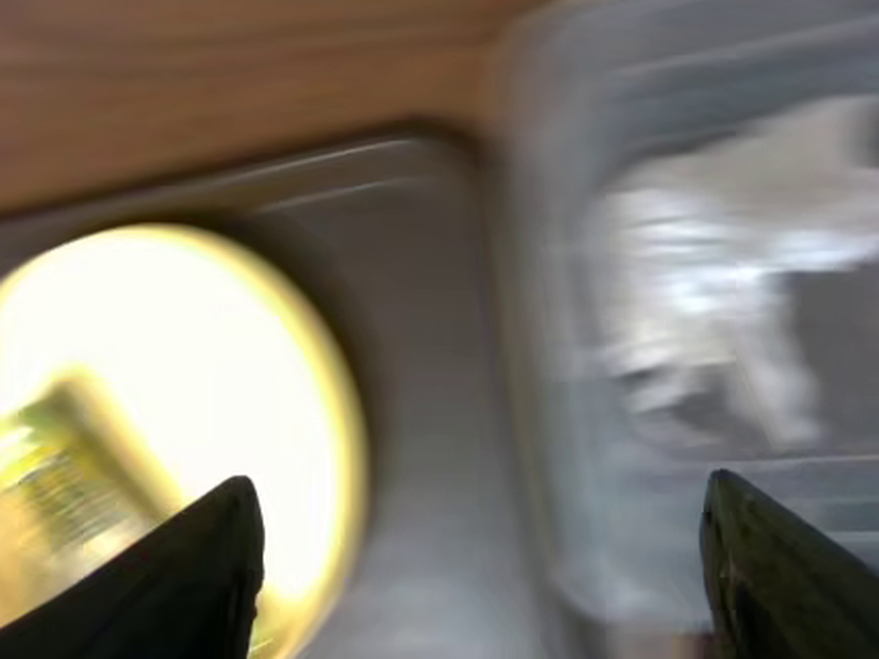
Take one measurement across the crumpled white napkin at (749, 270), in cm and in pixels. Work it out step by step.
Physical size ≈ 12.3 cm
Endpoints: (635, 407), (875, 121)
Size in pixels = √((875 − 635)² + (407 − 121)²) = 373 px
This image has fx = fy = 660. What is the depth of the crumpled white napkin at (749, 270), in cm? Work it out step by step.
Depth = focal length × physical size / size in pixels = 660 × 12.3 / 373 = 21.8 cm
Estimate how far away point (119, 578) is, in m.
0.066
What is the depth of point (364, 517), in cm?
25.3
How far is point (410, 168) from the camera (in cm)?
25.2
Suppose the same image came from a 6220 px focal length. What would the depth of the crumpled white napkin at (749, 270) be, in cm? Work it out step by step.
Depth = focal length × physical size / size in pixels = 6220 × 12.3 / 373 = 205.1 cm
